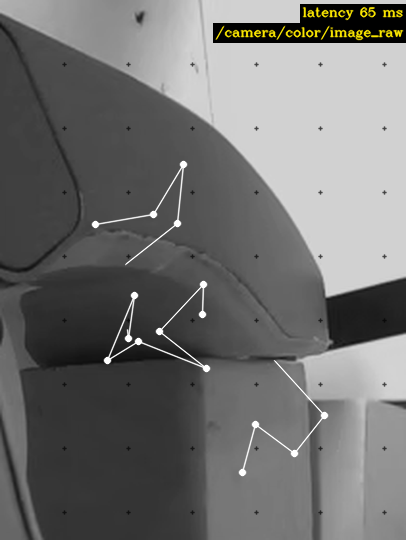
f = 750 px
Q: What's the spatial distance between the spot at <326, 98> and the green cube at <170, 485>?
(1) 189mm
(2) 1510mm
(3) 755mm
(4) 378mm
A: (1) 189mm
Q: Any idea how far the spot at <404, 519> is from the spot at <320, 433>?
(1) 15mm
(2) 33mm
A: (2) 33mm
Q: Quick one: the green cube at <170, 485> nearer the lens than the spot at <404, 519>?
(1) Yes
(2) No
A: (1) Yes
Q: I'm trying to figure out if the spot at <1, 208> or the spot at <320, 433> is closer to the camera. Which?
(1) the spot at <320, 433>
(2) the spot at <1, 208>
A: (2) the spot at <1, 208>
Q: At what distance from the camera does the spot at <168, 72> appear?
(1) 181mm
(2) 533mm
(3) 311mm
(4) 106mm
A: (3) 311mm
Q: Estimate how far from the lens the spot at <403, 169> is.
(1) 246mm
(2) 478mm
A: (1) 246mm
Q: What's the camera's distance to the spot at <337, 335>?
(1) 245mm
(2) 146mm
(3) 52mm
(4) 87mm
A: (1) 245mm
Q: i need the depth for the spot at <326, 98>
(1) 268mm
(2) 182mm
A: (1) 268mm
